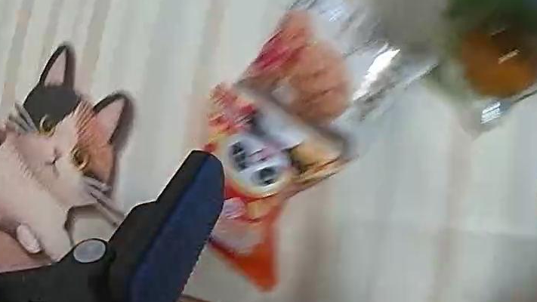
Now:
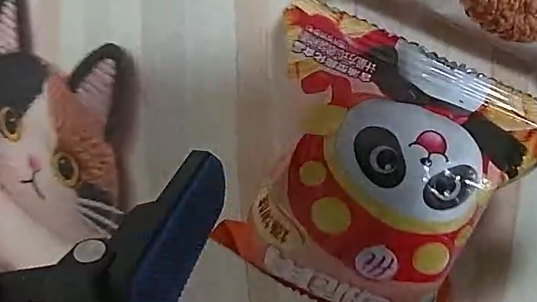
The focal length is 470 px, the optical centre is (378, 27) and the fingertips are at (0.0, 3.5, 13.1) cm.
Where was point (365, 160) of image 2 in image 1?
[231, 158]
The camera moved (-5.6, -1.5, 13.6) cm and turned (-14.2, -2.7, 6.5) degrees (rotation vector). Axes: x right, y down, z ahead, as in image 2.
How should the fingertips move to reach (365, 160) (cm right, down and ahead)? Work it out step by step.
In image 1: (231, 158)
Lens distortion: too large to triangulate
Depth ~ 11.6 cm
Right of the camera = (x - centre x) * depth / focal length = (365 - 378) * 11.6 / 470 = -0.3 cm
Down from the camera = (y - centre y) * depth / focal length = (160 - 27) * 11.6 / 470 = 3.3 cm
Offset = (right, down, depth) - fingertips = (-0.3, 3.3, 11.6) - (0.0, 3.5, 13.1) = (-0.3, -0.2, -1.5) cm
Between the fingers? yes
